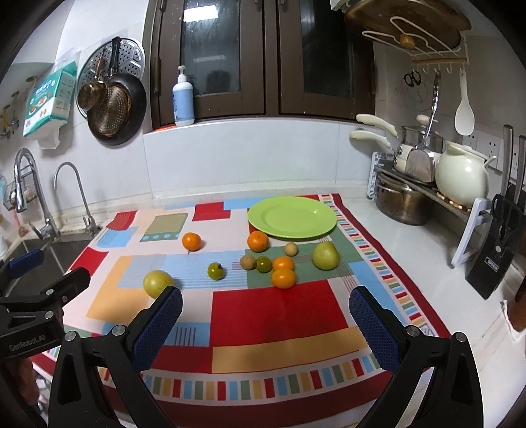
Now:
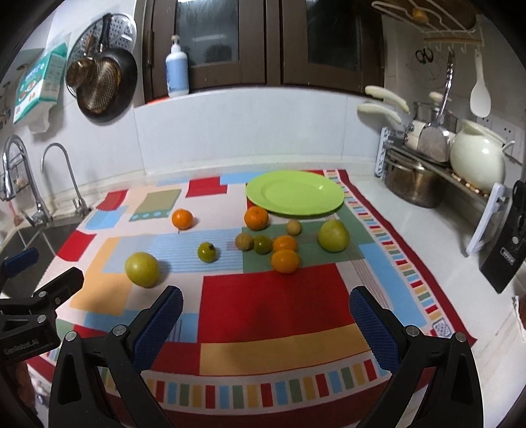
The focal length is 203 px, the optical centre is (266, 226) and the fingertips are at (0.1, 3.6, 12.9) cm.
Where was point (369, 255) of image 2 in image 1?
[358, 272]
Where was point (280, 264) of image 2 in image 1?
[279, 281]
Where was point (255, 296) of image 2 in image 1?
[258, 308]
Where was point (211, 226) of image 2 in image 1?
[217, 247]
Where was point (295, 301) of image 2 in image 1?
[292, 311]
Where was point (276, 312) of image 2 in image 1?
[276, 320]
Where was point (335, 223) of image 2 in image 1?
[326, 244]
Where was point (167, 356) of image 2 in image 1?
[183, 358]
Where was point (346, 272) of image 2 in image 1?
[336, 286]
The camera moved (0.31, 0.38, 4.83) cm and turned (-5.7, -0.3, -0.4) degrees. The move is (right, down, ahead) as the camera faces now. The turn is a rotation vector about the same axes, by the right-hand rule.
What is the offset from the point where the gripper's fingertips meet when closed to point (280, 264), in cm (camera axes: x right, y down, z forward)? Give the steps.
In image 1: (279, 281)
Lens distortion: small
Without the rotation = (279, 281) rotated by (5.7, 0.3, 0.4) degrees = (279, 260)
Parallax in y = 260 - 264 = -4 px, too small to triangulate
Depth by eye ~ 25.9 cm
Right of the camera ~ 1.9 cm
Down from the camera ~ 5.0 cm
From the fingertips = (right, down, depth) - fingertips = (1.9, 5.0, 25.9) - (0.1, 3.6, 12.9) = (1.8, 1.4, 13.0) cm
If I closed now, would that point be between the fingertips? no
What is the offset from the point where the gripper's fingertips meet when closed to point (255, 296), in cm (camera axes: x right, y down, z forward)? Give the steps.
In image 1: (258, 308)
Lens distortion: too large to triangulate
Depth by eye ~ 24.0 cm
Right of the camera ~ -1.3 cm
Down from the camera ~ 8.6 cm
From the fingertips = (right, down, depth) - fingertips = (-1.3, 8.6, 24.0) - (0.1, 3.6, 12.9) = (-1.4, 5.0, 11.1) cm
If I closed now, would that point be between the fingertips? no
